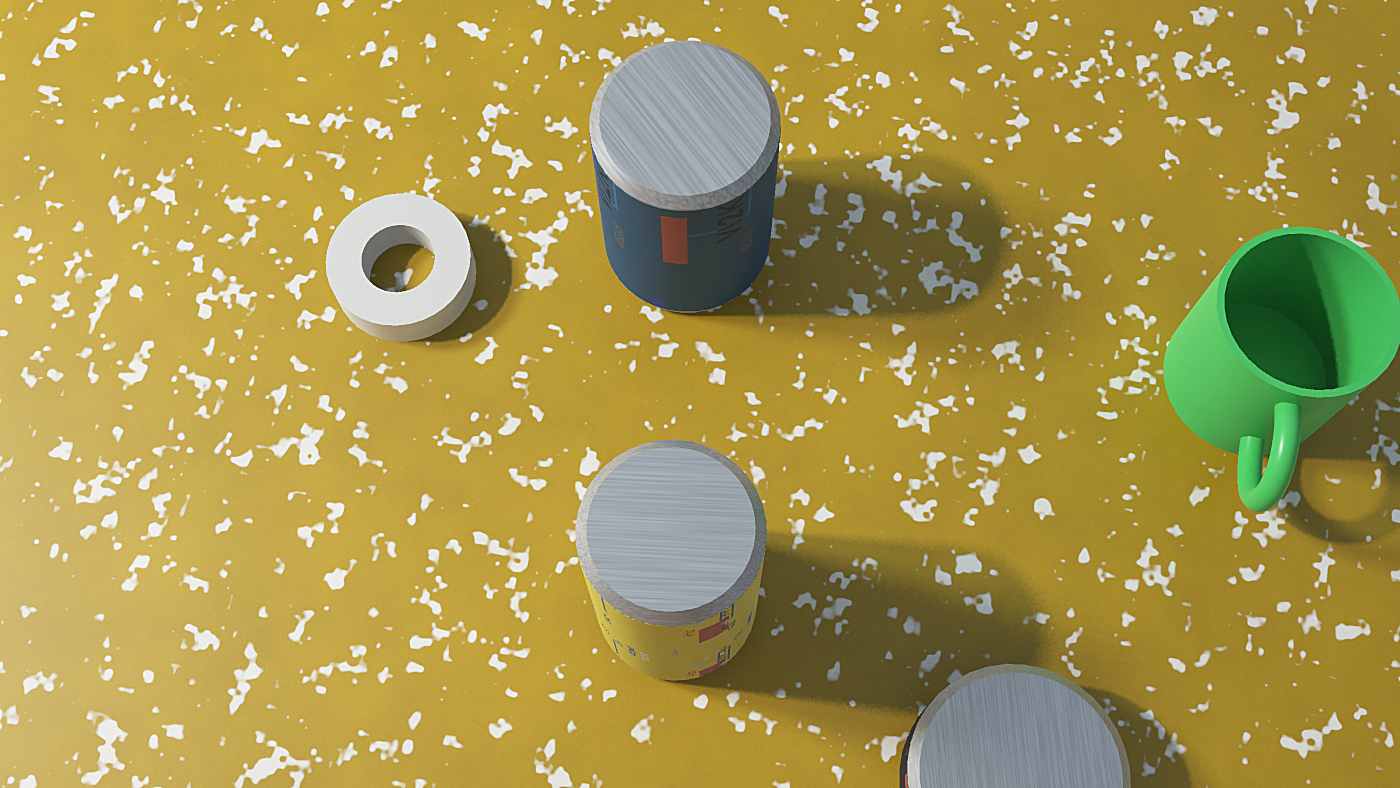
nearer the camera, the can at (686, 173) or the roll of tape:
the can
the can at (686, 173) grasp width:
7.0 cm
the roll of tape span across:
6.2 cm
